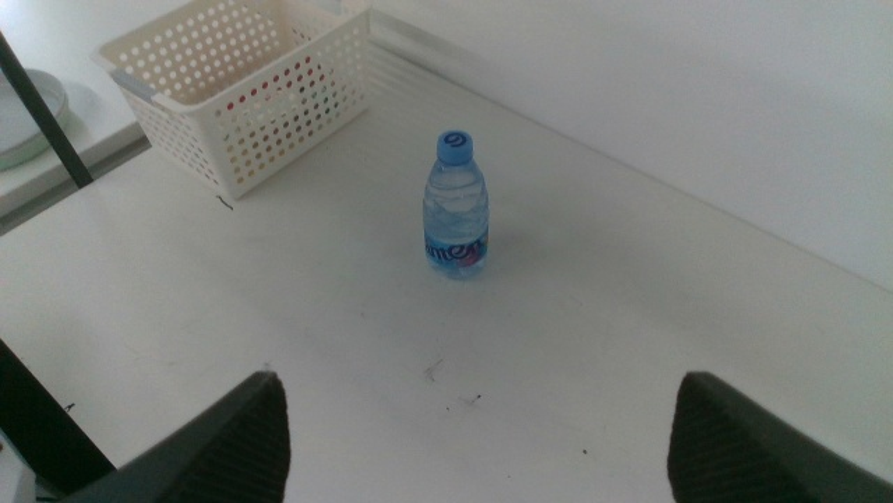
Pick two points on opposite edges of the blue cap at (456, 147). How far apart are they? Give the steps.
True span ≈ 3.0 cm
Edge pixels: (437, 147), (472, 147)
Span in the image = 472 - 437 = 35 px
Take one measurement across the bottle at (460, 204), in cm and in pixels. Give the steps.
True span ≈ 6.1 cm
Edge pixels: (423, 204), (487, 204)
Span in the image = 487 - 423 = 64 px
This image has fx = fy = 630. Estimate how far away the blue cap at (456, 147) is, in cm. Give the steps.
Distance from the camera = focal length × true span / span in the image = 630 × 3.0 / 35 = 54.0 cm
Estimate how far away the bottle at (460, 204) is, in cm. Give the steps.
Distance from the camera = focal length × true span / span in the image = 630 × 6.1 / 64 = 60.0 cm
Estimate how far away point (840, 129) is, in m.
0.58
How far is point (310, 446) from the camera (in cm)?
55.3
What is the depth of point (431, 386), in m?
0.59
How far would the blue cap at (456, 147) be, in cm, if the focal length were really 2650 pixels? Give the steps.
Distance from the camera = focal length × true span / span in the image = 2650 × 3.0 / 35 = 227.1 cm
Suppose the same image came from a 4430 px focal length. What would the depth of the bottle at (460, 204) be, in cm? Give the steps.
Distance from the camera = focal length × true span / span in the image = 4430 × 6.1 / 64 = 422.2 cm
